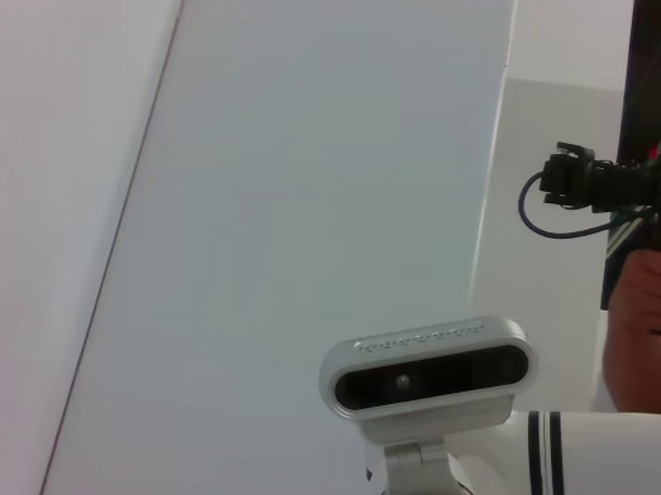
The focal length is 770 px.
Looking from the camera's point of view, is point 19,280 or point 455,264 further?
point 455,264

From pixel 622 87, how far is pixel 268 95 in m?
1.41

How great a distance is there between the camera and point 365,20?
2.939 feet

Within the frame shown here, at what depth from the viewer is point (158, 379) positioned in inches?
30.97

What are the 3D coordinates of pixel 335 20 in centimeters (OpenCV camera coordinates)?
(0.6, -26.2, 89.8)

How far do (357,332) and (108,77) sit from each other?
14.18 inches

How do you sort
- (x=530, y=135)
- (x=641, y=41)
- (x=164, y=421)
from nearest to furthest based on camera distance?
(x=164, y=421)
(x=530, y=135)
(x=641, y=41)

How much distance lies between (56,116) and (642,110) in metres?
4.83

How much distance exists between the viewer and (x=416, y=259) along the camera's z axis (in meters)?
0.81

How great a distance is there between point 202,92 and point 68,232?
241mm

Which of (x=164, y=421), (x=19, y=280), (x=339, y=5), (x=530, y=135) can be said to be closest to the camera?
(x=19, y=280)

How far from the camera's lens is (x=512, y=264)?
1.92 meters

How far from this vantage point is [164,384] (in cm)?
78.4

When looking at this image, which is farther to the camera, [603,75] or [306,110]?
[603,75]

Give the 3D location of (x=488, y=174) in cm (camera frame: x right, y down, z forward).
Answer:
(17.1, -7.9, 84.3)

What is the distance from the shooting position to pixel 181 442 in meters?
0.77

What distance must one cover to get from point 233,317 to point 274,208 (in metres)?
0.13

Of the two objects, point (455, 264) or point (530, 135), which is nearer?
point (455, 264)

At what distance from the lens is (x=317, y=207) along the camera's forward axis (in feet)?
2.73

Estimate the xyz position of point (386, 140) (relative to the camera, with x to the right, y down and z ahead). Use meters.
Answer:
(0.061, -0.118, 0.851)

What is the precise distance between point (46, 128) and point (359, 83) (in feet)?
1.16

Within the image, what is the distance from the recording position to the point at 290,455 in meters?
0.76

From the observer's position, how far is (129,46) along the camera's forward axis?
81.0 cm
